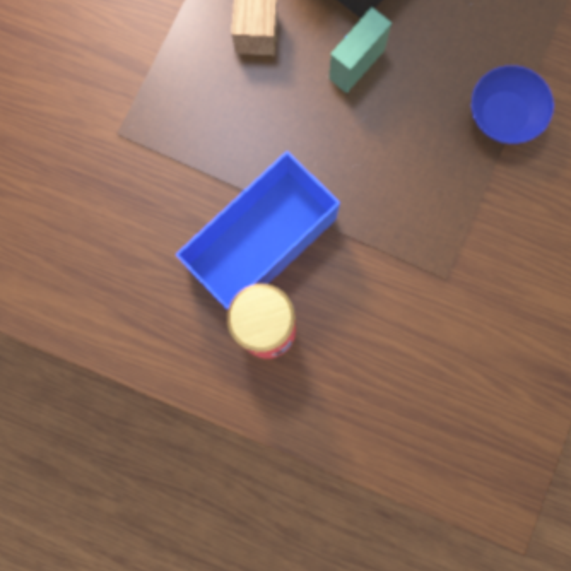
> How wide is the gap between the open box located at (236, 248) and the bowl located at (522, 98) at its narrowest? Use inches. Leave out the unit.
8
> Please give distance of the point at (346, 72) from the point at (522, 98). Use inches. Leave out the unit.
9
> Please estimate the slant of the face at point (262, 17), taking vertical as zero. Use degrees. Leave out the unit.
90
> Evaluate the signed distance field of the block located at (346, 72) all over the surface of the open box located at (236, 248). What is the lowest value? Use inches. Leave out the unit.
5
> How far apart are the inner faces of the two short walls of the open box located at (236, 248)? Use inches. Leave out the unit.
7
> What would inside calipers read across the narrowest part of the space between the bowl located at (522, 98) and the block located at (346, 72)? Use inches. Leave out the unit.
5
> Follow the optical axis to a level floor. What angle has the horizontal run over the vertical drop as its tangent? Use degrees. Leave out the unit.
11
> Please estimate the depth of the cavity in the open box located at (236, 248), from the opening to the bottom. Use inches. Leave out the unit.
2
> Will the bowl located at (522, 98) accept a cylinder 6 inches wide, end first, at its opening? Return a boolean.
false
